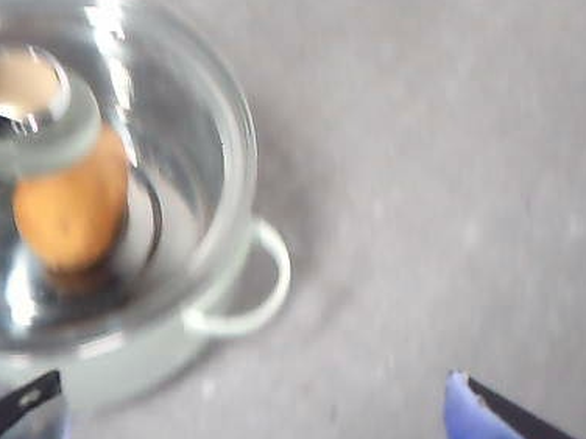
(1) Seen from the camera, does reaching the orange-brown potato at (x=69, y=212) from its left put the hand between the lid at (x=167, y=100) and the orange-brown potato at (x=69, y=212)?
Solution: No
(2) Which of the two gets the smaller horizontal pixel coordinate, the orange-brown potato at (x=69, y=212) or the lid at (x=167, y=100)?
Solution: The orange-brown potato
